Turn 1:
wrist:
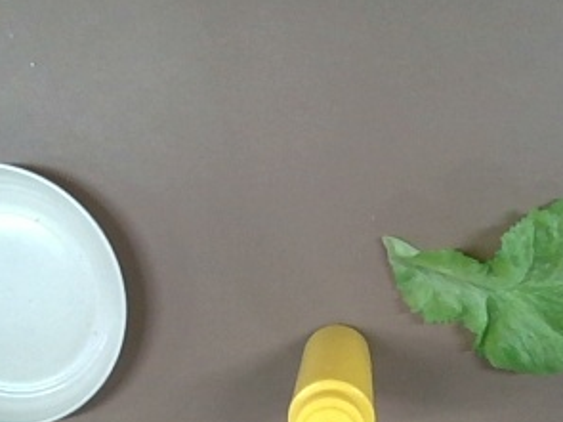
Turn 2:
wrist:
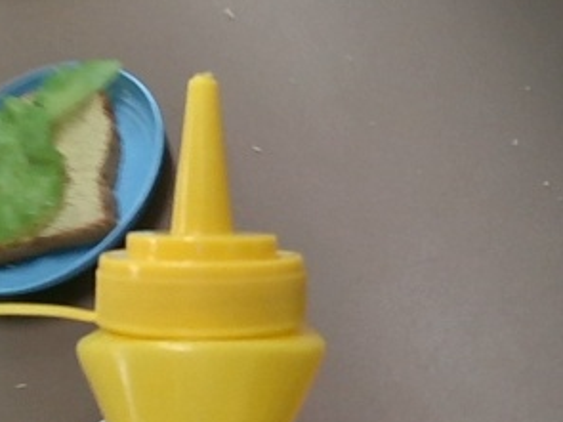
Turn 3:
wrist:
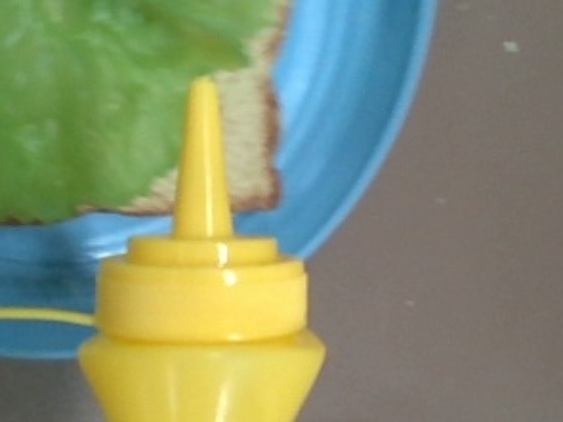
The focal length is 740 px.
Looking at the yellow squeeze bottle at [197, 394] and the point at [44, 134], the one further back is the point at [44, 134].
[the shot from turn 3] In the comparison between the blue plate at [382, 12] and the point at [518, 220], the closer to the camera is the blue plate at [382, 12].
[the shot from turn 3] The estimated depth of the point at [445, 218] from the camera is 298 mm.
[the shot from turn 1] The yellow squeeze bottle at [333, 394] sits 389 mm from the camera.
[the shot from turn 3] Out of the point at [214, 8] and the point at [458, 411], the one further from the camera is the point at [458, 411].
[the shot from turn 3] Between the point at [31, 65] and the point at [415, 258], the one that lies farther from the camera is the point at [415, 258].
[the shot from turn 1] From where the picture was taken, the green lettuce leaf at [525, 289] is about 499 mm away.
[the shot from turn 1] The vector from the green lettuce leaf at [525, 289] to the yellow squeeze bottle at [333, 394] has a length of 181 mm.
